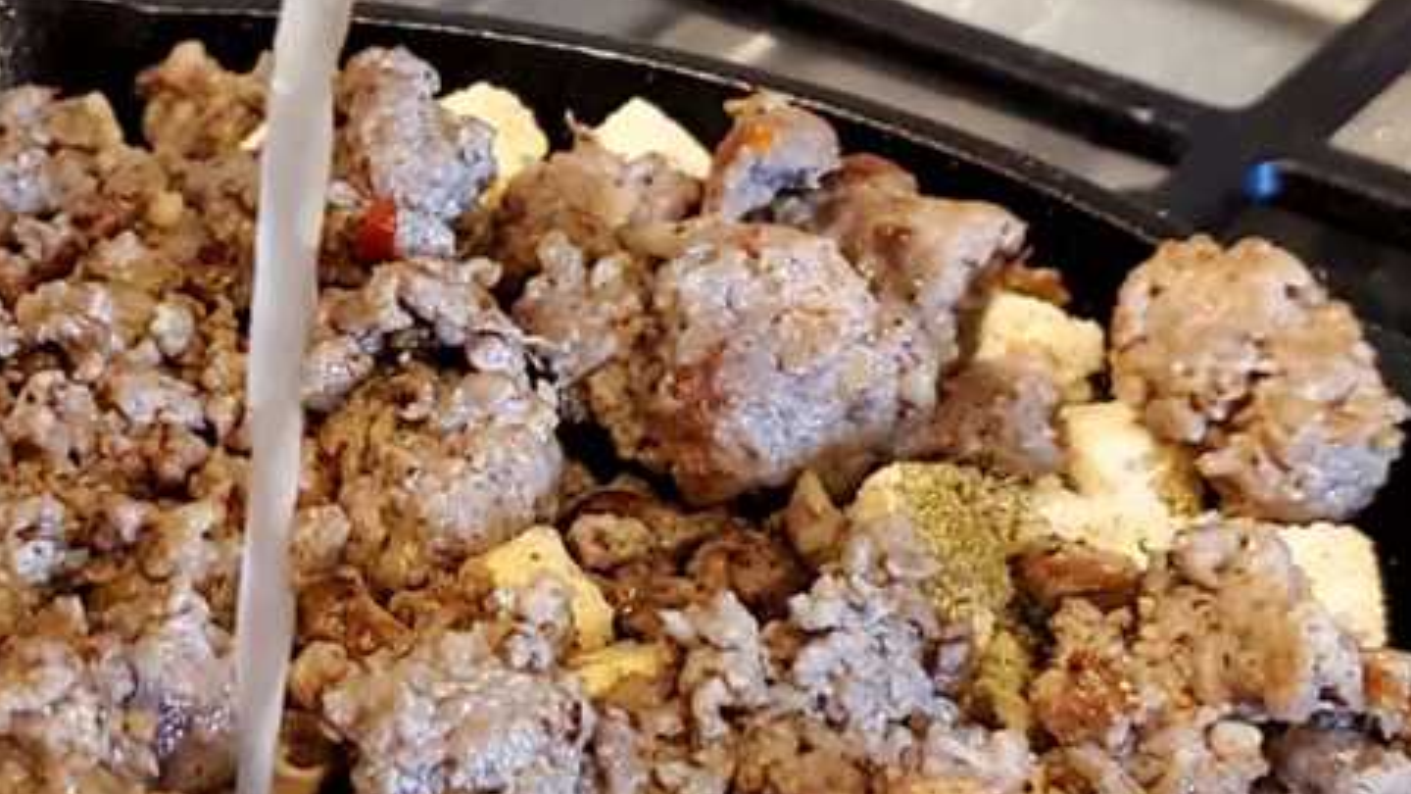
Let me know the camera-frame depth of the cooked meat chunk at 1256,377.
It's roughly 48.0 centimetres from the lens.
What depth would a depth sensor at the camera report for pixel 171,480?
47.9 centimetres or so.
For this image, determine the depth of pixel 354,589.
Maybe 47.4 centimetres.
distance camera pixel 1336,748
45.7 centimetres.
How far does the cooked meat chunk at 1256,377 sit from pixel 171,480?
approx 10.1 centimetres
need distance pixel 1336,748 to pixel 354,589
About 8.9 centimetres.
